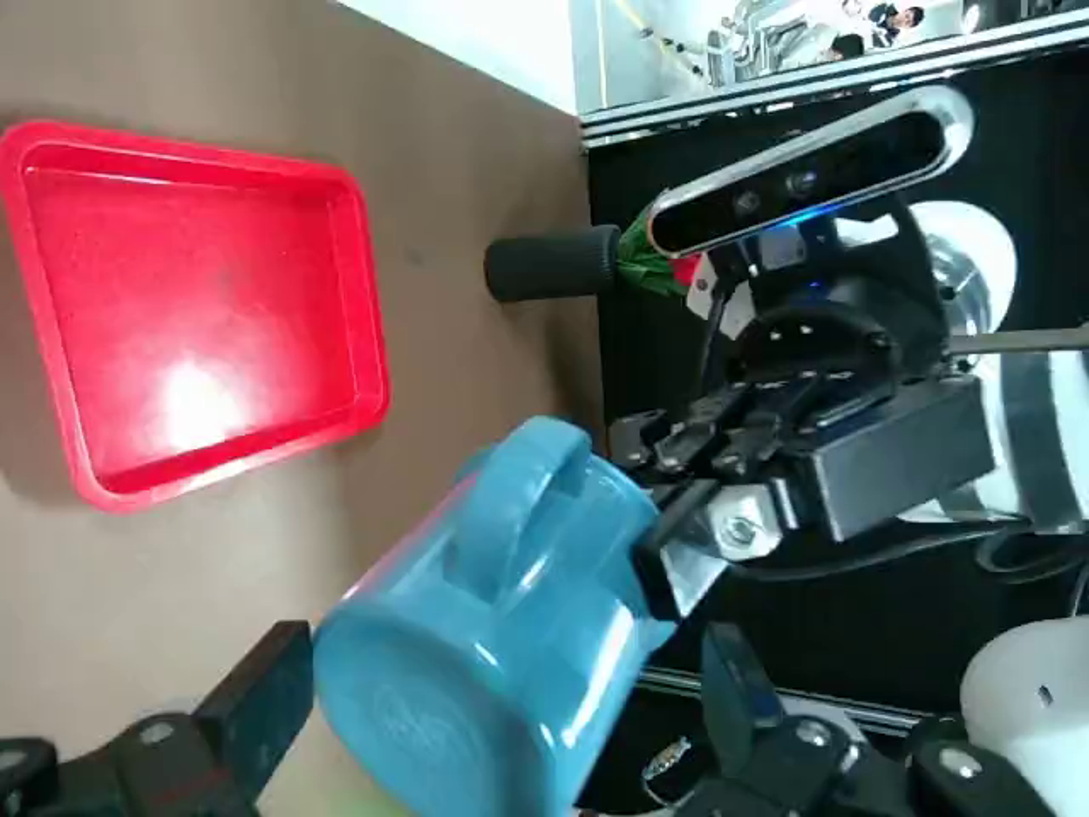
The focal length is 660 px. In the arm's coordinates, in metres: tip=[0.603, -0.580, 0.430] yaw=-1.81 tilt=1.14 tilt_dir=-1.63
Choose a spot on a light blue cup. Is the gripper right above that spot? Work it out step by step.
Light blue cup: at (478, 662)
Spot straight below the gripper: (512, 632)
Offset right in the image ≈ -0.024 m
Offset up in the image ≈ 0.001 m
Image right, in the arm's axes = (cos(yaw), sin(yaw)) = (cos(-1.81), sin(-1.81)) = (-0.237, -0.972)
Image up, in the arm's axes = (-sin(yaw), cos(yaw)) = (0.972, -0.237)
Move = offset right * image right + offset up * image up = -0.024 * (-0.237, -0.972) + 0.001 * (0.972, -0.237) = (0.007, 0.023) m
Target = tip + move = (0.603, -0.580) + (0.007, 0.023) = (0.610, -0.557) m
Distance to move = sqrt(0.007^2 + 0.023^2) = 0.024 m
Lined up (within 0.02 m)? 0.024 >= 0.02, so no
